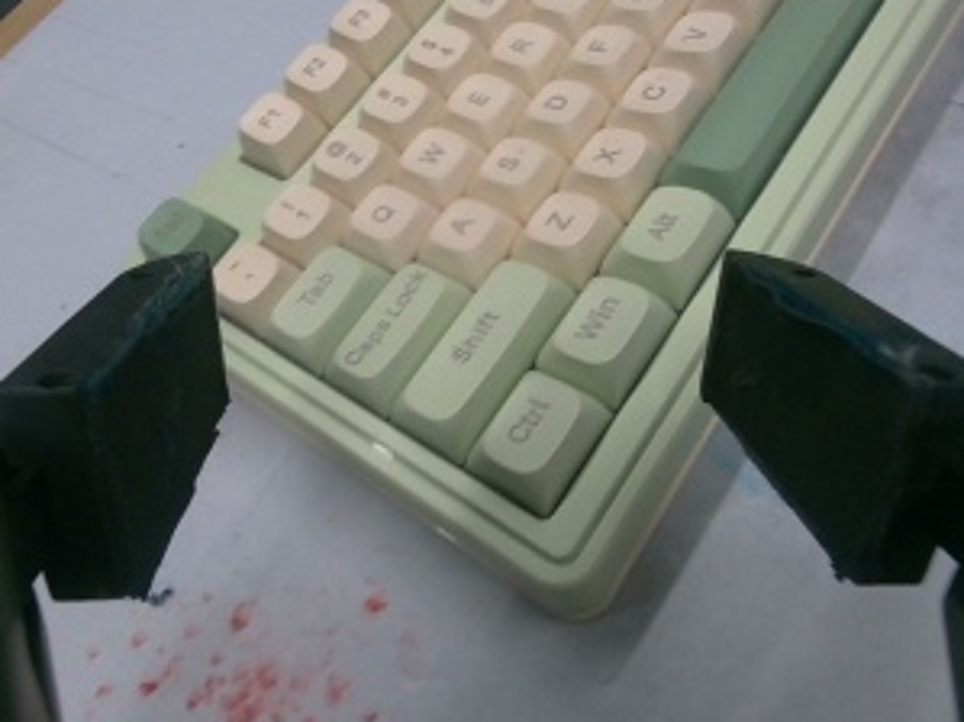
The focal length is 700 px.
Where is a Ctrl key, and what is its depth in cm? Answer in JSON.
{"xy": [540, 436], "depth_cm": 12.0}
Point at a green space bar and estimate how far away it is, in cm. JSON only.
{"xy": [727, 159], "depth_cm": 13.6}
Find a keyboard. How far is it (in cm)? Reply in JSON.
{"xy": [556, 124], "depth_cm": 15.4}
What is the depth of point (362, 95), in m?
0.18
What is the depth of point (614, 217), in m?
0.14
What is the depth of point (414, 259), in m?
0.15
